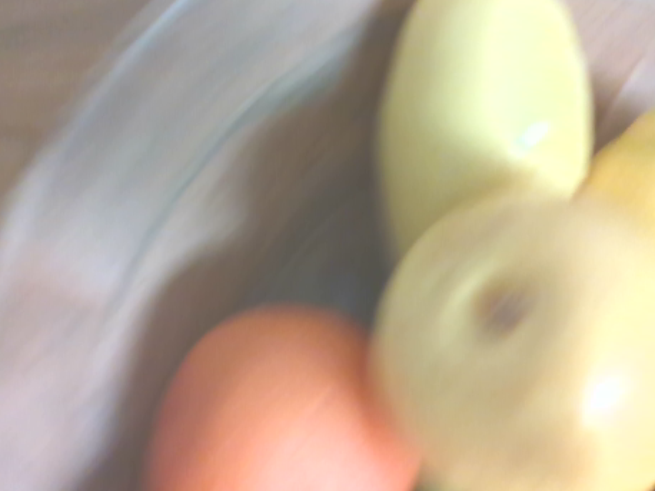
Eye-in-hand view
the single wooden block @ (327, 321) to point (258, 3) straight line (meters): Single wooden block not visible
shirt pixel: Not in view
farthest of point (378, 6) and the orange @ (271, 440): point (378, 6)
